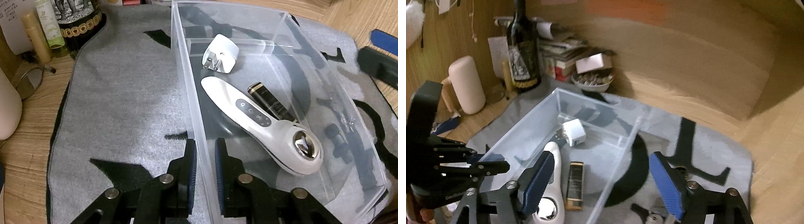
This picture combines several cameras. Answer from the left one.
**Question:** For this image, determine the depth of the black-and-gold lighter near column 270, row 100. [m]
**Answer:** 0.195m

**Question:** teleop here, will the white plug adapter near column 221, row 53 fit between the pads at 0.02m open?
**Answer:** no

